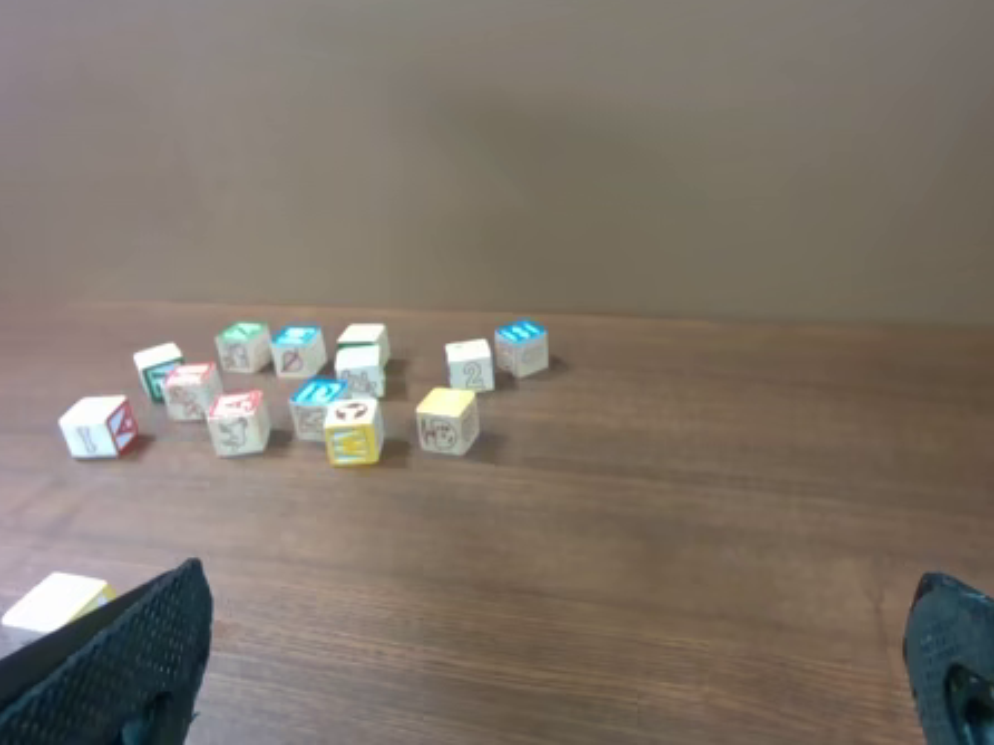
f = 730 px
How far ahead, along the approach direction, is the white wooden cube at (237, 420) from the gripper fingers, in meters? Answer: Around 0.324 meters
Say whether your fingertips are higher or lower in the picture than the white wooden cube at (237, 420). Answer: Lower
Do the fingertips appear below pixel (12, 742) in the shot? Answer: No
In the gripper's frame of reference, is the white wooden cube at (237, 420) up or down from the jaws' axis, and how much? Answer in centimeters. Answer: Down: 16.5 centimeters
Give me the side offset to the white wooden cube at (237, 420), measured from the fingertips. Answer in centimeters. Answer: Left: 20.7 centimeters
